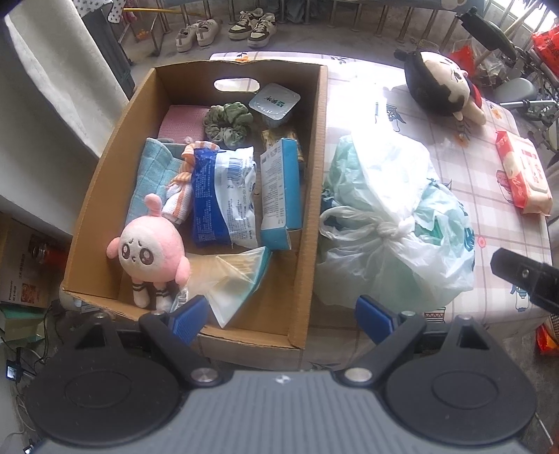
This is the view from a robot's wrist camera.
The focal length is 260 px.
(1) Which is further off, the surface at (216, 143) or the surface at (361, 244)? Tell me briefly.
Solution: Probably the surface at (216, 143).
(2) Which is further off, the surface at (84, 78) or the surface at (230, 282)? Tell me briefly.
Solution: Probably the surface at (84, 78).
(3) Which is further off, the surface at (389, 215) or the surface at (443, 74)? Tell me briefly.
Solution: Probably the surface at (443, 74).
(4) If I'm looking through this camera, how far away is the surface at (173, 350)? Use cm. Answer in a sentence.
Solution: I'd estimate 7 cm.
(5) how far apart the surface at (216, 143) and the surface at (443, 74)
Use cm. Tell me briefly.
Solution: Approximately 44 cm.
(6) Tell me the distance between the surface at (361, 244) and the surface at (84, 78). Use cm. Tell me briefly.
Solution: Somewhere around 88 cm.
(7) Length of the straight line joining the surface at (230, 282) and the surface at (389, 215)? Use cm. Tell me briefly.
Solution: Straight line: 20 cm.
